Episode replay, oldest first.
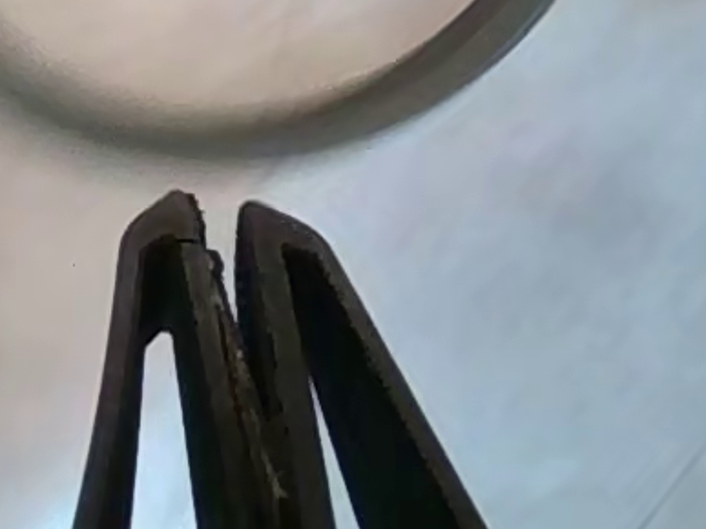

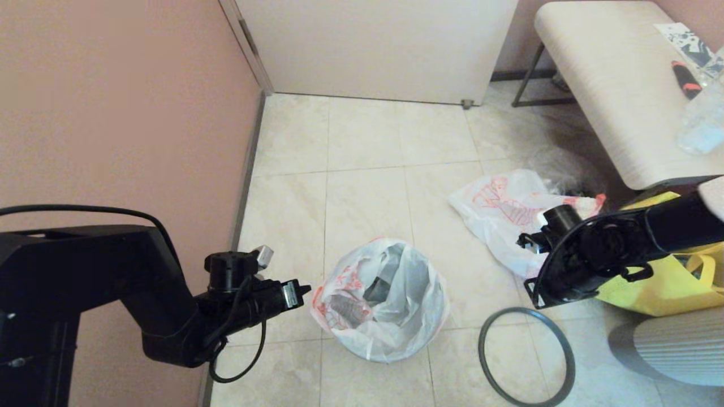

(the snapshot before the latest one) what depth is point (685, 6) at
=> 48.6 cm
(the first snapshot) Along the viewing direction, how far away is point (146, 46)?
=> 44.7 cm
